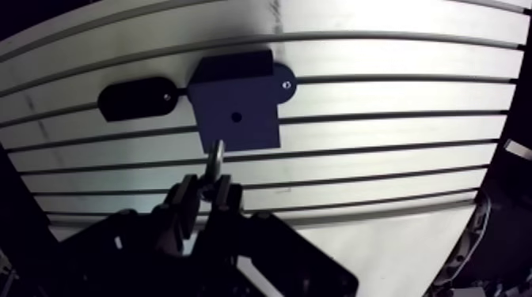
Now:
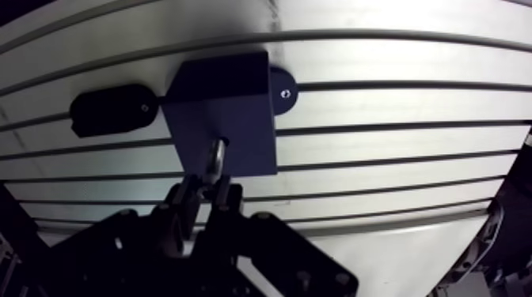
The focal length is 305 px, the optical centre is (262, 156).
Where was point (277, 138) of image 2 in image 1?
[280, 125]
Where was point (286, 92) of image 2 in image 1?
[287, 83]
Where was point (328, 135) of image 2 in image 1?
[324, 124]
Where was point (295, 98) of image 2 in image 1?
[294, 89]
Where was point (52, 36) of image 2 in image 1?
[88, 33]
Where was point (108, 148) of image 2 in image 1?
[128, 137]
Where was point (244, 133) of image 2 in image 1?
[254, 111]
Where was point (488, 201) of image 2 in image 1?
[475, 192]
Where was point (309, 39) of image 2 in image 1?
[306, 40]
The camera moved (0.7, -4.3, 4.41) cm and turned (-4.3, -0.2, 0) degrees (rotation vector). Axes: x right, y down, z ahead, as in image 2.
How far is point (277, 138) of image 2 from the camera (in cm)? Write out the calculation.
In image 1: (280, 125)
Lens distortion: small
Without the rotation = (280, 125) rotated by (4.3, 0.2, 0) degrees = (281, 102)
Parallax in y = 102 − 138 = -36 px
Pixels from centre = 102 − 156 = -54 px
Depth = (focal length × move down − pixels from centre × move ahead) ÷ parallax = (305 × (-4.3) − (-54) × 4.41) ÷ (-36) = (-1311.5 − (-238.14)) ÷ (-36) = -1073.36 ÷ (-36) = 29.8 cm
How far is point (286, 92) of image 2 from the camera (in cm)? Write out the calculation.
In image 1: (287, 83)
Lens distortion: small
Without the rotation = (287, 83) rotated by (4.3, 0.2, 0) degrees = (289, 58)
Parallax in y = 58 − 92 = -34 px
Pixels from centre = 58 − 156 = -98 px
Depth = (focal length × move down − pixels from centre × move ahead) ÷ parallax = (305 × (-4.3) − (-98) × 4.41) ÷ (-34) = (-1311.5 − (-432.18)) ÷ (-34) = -879.32 ÷ (-34) = 25.9 cm
